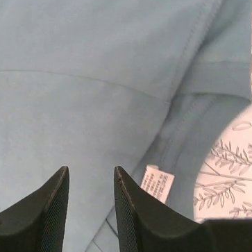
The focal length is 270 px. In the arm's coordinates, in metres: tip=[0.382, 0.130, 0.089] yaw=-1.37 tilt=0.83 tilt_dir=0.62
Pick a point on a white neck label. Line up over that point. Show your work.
White neck label: at (157, 184)
Going straight down, the gripper lands at: (130, 150)
Gap right in the picture ~ 0.021 m
Gap up in the picture ~ -0.026 m
Picture right, in the arm's axes = (cos(yaw), sin(yaw)) = (cos(-1.37), sin(-1.37)) = (0.199, -0.980)
Picture up, in the arm's axes = (-sin(yaw), cos(yaw)) = (0.980, 0.199)
Move = gap right * picture right + gap up * picture up = 0.021 * (0.199, -0.980) + (-0.026) * (0.980, 0.199) = (-0.021, -0.026) m
Target = tip + move = (0.382, 0.130) + (-0.021, -0.026) = (0.361, 0.104) m
Distance to move = sqrt((-0.021)**2 + (-0.026)**2) = 0.033 m
Lined up before the move (within 0.02 m)? 0.033 >= 0.02, so no
